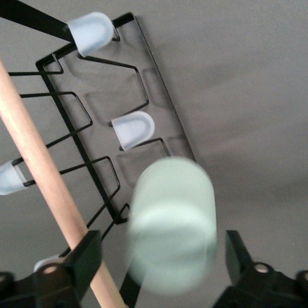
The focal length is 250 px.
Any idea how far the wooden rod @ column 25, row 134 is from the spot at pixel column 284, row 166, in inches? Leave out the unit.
11.1

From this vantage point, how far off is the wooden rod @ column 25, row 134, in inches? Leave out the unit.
5.6

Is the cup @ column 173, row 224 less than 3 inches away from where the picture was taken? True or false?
false

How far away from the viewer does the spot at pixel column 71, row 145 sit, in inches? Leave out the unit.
13.0

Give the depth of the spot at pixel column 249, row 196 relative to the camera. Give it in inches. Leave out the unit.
12.4

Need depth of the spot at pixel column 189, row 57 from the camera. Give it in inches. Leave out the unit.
11.2

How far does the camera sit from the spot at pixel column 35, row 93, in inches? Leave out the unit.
12.5

